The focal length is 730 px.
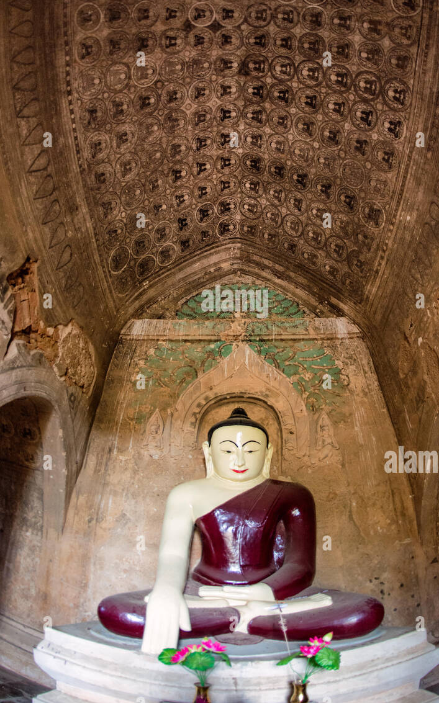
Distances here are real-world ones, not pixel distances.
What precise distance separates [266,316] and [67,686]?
4.55 m

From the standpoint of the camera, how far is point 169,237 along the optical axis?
7941mm

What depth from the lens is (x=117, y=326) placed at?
816 centimetres

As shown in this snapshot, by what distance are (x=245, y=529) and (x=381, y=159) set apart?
3.42 meters

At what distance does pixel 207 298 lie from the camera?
8.44 m

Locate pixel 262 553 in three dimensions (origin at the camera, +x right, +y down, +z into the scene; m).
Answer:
(0.36, 1.68, 6.13)

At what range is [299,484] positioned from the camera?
6.66 meters

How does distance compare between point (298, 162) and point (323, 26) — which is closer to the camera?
point (323, 26)

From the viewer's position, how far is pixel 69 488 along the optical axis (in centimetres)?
760

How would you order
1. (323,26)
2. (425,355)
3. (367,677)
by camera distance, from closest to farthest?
(367,677) → (323,26) → (425,355)

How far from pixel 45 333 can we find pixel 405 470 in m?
3.94

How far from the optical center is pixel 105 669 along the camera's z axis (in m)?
4.86

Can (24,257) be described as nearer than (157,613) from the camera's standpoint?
No

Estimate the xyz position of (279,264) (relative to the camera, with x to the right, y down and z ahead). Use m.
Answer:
(0.69, -1.00, 8.38)

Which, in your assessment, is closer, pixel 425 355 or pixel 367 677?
pixel 367 677

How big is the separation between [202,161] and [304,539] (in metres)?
3.78

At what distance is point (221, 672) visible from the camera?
4721 mm

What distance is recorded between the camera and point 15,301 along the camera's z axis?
6081 millimetres

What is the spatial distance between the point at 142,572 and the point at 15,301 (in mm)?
3062

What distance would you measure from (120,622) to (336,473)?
10.4 ft

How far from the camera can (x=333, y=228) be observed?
293 inches

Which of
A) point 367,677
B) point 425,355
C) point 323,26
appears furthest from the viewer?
point 425,355

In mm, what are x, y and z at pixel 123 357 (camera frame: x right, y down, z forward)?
(-1075, 67, 8193)
